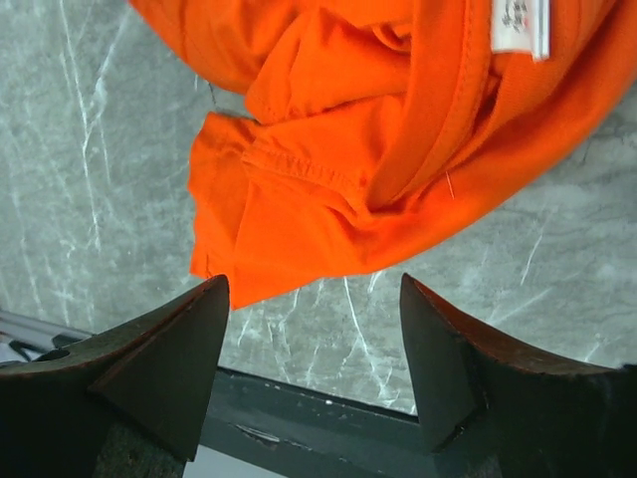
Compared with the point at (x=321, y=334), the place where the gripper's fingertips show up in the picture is higher.
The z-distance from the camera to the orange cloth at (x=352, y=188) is 216 mm.
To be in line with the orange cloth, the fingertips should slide 19 mm to the right.
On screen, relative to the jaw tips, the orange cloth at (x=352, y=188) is higher.
